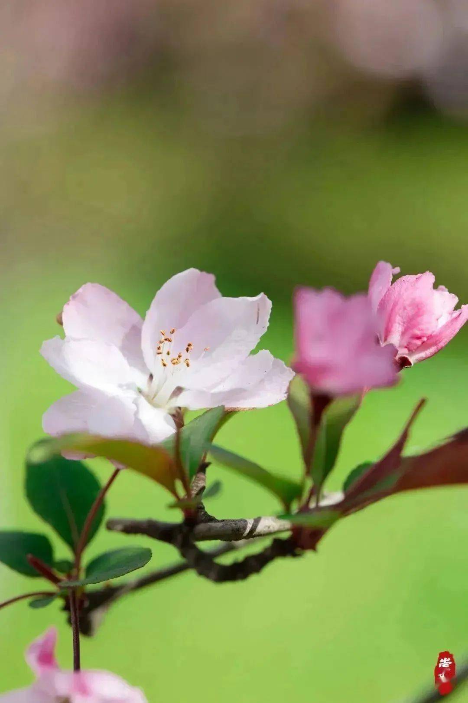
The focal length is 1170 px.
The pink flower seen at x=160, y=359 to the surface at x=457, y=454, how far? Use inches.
about 2.6 inches
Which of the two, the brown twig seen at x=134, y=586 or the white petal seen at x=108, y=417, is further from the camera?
the brown twig
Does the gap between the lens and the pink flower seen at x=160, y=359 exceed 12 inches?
no
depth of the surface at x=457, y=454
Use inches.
about 6.8 inches
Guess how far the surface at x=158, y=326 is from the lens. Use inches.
about 8.5 inches
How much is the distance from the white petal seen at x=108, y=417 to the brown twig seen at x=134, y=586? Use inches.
about 1.9 inches
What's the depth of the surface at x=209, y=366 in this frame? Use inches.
about 8.4 inches
